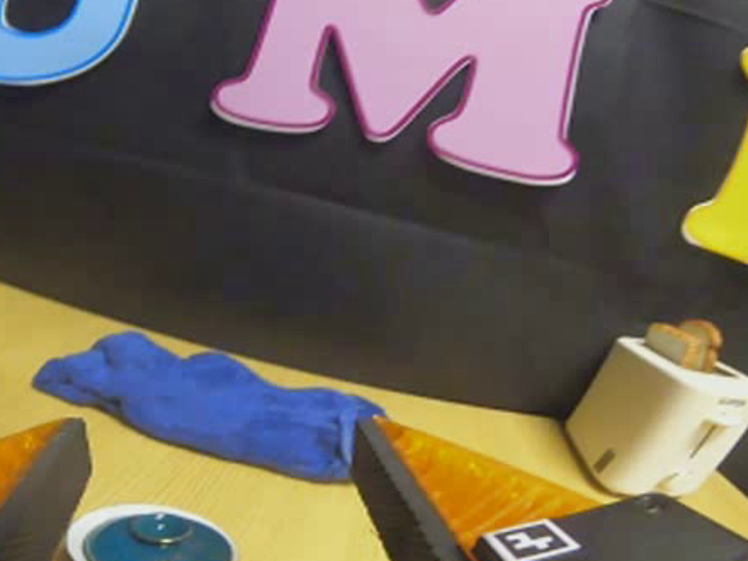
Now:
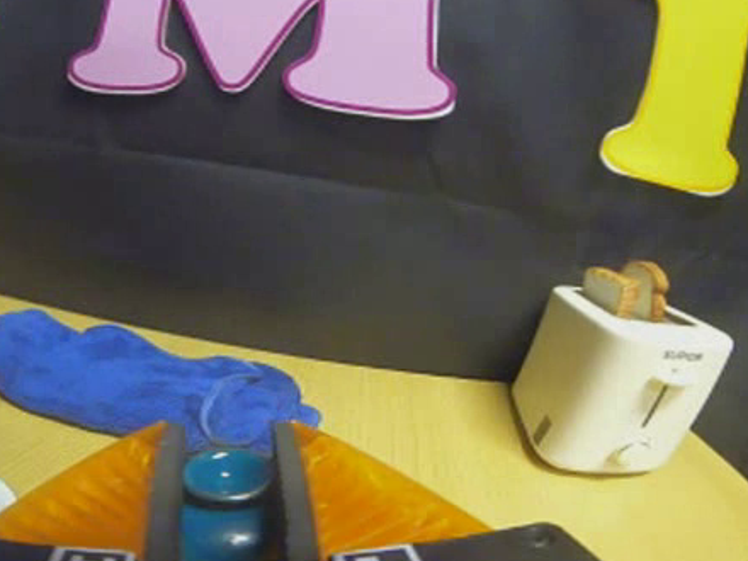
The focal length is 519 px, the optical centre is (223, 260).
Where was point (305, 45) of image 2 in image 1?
[452, 103]
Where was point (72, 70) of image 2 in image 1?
[216, 98]
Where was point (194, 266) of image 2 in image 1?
[308, 299]
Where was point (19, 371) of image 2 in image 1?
[147, 399]
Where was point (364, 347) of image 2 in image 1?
[448, 384]
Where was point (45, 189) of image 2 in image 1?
[162, 209]
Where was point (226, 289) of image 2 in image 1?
[335, 324]
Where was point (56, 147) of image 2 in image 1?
[183, 169]
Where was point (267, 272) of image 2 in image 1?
[377, 311]
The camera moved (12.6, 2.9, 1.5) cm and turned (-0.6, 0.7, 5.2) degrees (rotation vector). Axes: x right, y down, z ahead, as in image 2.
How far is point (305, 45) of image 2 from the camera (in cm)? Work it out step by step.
Same point in image 1: (452, 103)
Lens distortion: too large to triangulate
Depth ≈ 44.2 cm
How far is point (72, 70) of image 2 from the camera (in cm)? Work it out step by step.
Same point in image 1: (216, 98)
Lens distortion: too large to triangulate
Depth ≈ 50.2 cm
